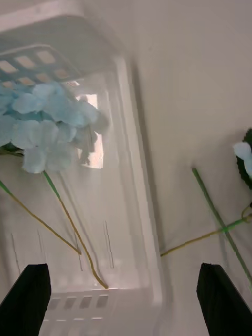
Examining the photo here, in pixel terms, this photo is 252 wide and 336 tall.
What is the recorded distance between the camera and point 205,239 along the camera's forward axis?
296mm

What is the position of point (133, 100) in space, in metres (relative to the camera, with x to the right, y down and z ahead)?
(0.012, -0.096, 0.291)

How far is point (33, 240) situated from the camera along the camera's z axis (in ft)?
1.069

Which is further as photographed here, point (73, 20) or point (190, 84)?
point (190, 84)

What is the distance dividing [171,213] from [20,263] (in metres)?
0.256

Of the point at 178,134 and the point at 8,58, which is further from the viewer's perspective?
the point at 178,134

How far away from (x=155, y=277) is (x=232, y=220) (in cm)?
13.3

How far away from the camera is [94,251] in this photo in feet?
1.025

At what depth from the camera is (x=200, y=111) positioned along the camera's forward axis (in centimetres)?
28.3

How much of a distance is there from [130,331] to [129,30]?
1.271 feet

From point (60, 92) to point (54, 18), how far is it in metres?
0.086

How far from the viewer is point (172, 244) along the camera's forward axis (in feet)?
0.997

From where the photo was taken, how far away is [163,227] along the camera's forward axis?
304 millimetres

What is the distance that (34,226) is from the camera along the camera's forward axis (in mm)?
324

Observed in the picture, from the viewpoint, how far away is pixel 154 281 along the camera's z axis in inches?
10.70

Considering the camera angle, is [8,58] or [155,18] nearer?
[8,58]

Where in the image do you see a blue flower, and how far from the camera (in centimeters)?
(44,123), 23.0 centimeters

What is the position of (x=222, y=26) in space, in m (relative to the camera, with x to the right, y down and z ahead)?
(0.130, -0.189, 0.270)
